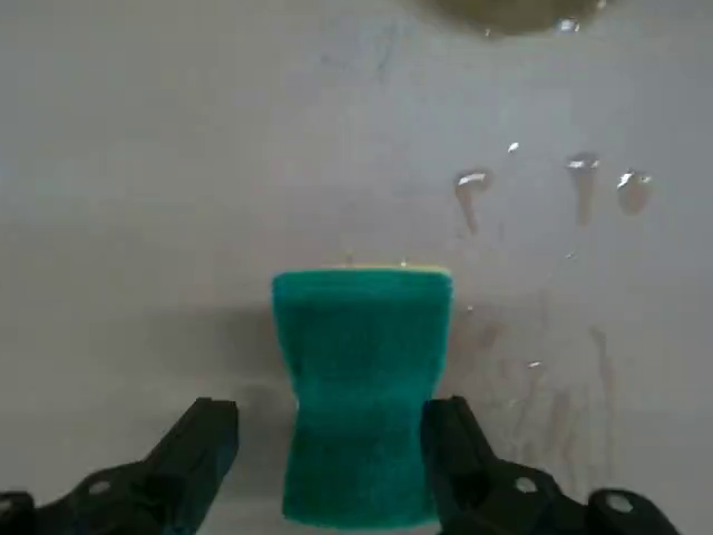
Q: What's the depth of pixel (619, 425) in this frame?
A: about 186 mm
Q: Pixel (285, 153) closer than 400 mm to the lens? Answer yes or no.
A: yes
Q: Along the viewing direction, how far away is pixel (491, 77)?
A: about 179 mm
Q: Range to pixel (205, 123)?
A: about 192 mm
